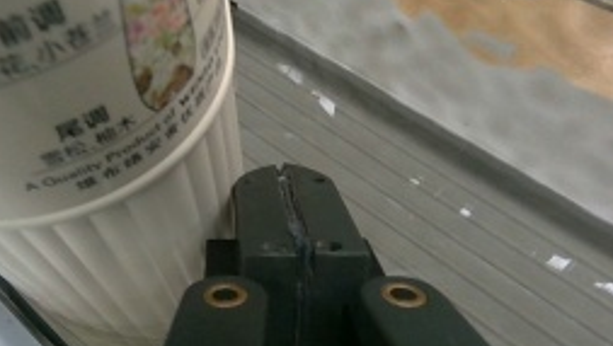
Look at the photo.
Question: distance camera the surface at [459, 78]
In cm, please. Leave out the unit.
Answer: 19.6

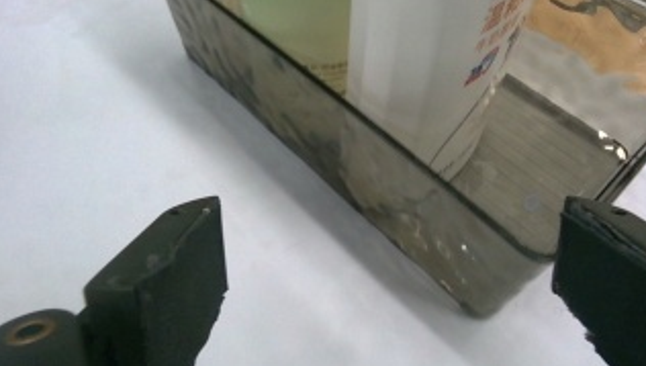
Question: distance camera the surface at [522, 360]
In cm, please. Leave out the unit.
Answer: 19.6

